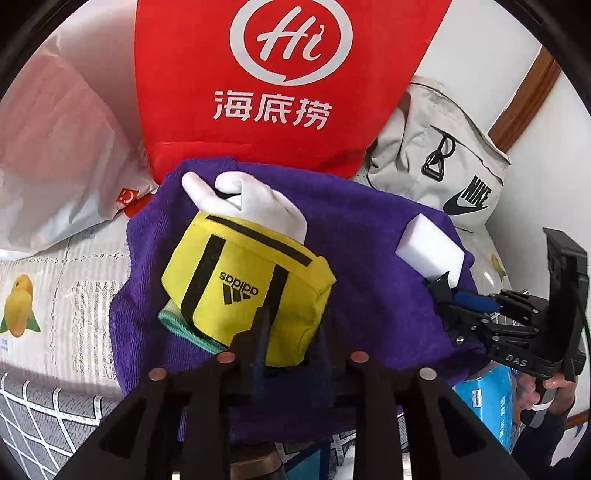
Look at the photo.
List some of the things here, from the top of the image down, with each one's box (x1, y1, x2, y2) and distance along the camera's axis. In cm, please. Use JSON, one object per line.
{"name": "beige nike bag", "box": [368, 77, 510, 232], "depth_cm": 21.9}
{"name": "purple towel", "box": [110, 158, 488, 442], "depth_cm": 19.5}
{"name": "white glove", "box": [182, 171, 307, 244], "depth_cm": 15.2}
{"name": "yellow adidas bag", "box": [162, 212, 335, 367], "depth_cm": 12.1}
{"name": "white sponge", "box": [396, 214, 465, 288], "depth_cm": 21.0}
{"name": "green cloth", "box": [158, 299, 227, 355], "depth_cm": 11.9}

